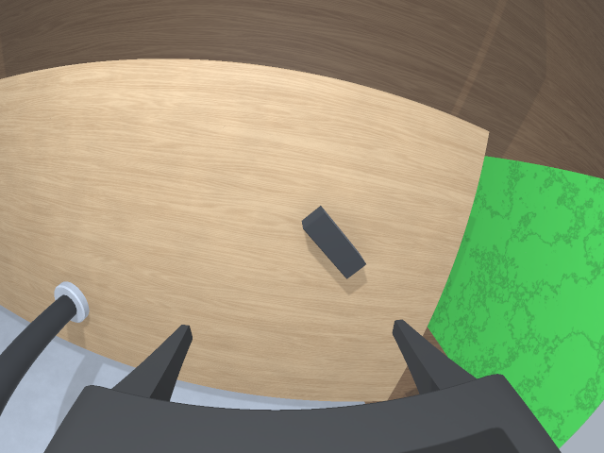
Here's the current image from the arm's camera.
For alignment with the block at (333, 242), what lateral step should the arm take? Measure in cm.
I'd say 5.8 centimetres right.

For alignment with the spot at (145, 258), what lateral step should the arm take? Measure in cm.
I'd say 23.9 centimetres left.

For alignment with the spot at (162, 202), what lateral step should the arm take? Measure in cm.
I'd say 19.1 centimetres left.

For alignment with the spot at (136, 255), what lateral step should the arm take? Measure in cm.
I'd say 25.7 centimetres left.

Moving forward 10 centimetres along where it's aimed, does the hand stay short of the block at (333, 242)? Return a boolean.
True

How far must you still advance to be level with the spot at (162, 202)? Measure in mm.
The spot at (162, 202): 267 millimetres.

